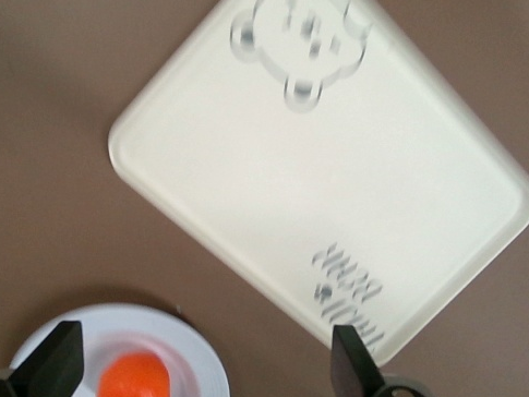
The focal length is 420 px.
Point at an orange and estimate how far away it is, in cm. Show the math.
Position in the image: (134, 394)
Edge pixels: (97, 393), (170, 393)
Apparent size = 170 - 97 = 73 px
True size ~ 6.9 cm
Distance from the camera = focal length * true size / apparent size = 420 * 6.9 / 73 = 39.7 cm
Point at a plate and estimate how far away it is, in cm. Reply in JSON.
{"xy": [200, 373], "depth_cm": 42.3}
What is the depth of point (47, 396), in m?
0.12
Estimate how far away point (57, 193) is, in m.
0.40
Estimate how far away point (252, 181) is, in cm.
40.7
